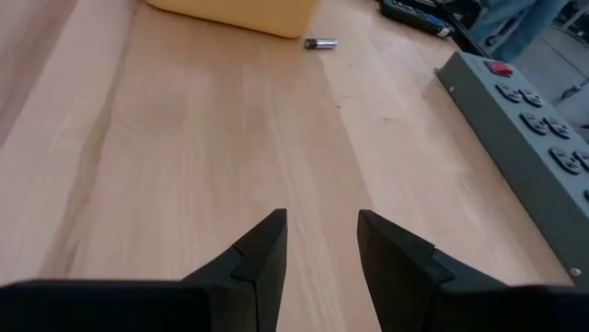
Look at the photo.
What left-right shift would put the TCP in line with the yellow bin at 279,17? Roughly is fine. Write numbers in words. Twenty-eight millimetres to the left.
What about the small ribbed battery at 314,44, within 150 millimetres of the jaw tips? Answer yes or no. No.
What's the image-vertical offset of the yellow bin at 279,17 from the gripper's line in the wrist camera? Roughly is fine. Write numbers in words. Ninety-one millimetres up.
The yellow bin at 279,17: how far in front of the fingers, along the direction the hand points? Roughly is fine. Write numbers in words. Two hundred thirty-two millimetres.
